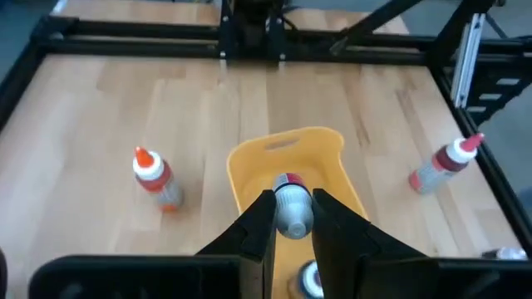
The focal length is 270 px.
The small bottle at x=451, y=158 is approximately 3.4 cm in width.
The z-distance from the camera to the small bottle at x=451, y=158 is 32.0 cm.
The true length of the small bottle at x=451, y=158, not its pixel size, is 11.5 cm.
